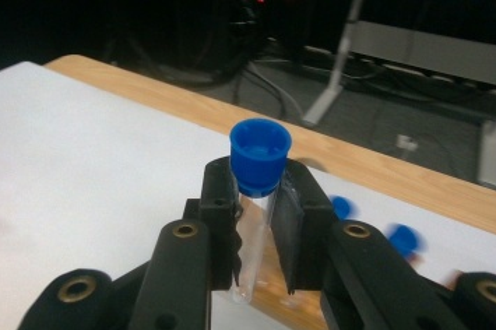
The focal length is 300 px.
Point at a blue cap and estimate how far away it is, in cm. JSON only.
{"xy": [260, 155], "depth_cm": 7.5}
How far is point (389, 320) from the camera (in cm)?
4.5
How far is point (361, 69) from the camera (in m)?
1.920
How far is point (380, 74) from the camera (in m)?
1.870
